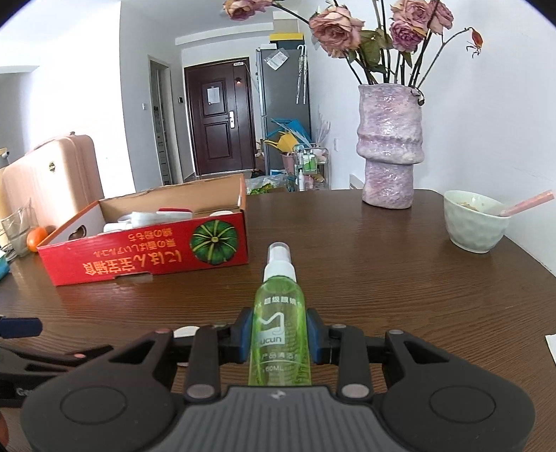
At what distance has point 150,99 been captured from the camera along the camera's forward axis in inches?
116.21

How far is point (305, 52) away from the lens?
2.500 metres

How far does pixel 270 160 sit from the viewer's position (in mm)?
3052

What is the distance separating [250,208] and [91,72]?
304.0cm

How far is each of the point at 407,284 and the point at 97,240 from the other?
1.249 feet

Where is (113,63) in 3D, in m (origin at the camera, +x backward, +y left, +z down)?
(-2.009, 1.748, -1.809)

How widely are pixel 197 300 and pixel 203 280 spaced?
0.124 ft

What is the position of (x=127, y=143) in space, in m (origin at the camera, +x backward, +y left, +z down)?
(-2.424, 1.620, -0.933)

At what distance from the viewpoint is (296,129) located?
2457mm

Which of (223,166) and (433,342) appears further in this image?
(223,166)

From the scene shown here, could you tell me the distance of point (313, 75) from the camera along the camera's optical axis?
7.604 feet

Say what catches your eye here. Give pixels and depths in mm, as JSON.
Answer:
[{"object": "spray bottle", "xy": [279, 329], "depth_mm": 115}, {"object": "table", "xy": [402, 279], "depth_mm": 274}]

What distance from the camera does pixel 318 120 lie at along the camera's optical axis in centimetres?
233.8

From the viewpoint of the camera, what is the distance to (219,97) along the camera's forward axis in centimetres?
424.5

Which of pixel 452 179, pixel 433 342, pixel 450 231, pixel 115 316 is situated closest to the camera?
pixel 433 342

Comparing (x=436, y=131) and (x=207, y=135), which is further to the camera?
(x=207, y=135)

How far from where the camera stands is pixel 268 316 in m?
0.123

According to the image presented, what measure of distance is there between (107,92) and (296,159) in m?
2.201
